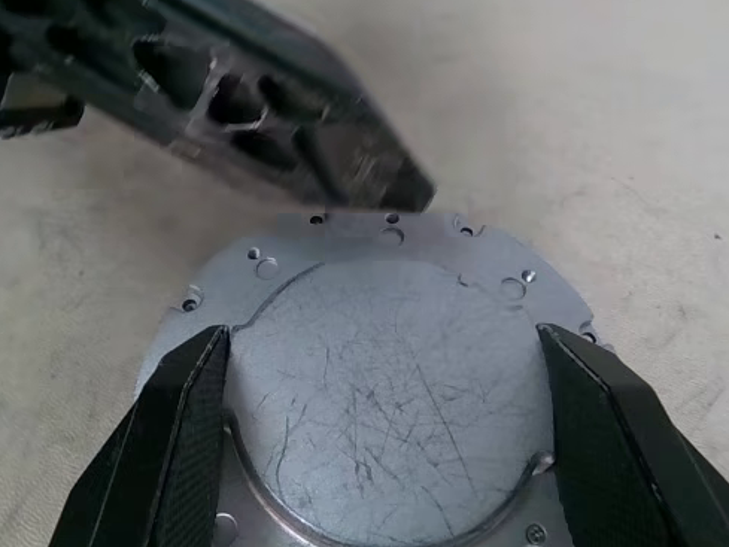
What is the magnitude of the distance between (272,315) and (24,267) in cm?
8.4

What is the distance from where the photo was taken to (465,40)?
0.21 metres

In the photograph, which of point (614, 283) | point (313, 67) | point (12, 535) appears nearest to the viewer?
point (313, 67)

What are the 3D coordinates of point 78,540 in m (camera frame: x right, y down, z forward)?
(-0.031, 0.029, 0.062)

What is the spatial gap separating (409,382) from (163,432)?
0.147ft

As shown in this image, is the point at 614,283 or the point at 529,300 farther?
the point at 614,283

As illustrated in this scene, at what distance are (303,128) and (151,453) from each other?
2.33 inches

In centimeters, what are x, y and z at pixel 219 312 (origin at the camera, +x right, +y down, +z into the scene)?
(-2.7, 0.7, 11.0)

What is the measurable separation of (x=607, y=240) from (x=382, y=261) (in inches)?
3.08

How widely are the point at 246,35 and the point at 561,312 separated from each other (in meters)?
0.08

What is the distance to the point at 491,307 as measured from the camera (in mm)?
112

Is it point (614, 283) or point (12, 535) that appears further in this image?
point (614, 283)

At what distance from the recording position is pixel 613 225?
16.7 centimetres

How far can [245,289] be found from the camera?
11.3 cm

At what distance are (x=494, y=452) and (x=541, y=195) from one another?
0.309 ft

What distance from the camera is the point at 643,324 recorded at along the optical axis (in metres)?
0.15

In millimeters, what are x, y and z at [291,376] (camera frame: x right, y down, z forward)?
(-13, 18, 103)

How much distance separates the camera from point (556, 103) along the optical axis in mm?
195

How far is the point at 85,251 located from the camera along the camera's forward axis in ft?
0.50

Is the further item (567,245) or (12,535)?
(567,245)

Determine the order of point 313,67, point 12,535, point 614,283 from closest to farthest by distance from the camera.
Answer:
point 313,67
point 12,535
point 614,283

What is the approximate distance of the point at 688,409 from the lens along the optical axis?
0.460ft

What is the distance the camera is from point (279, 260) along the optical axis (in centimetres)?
11.7
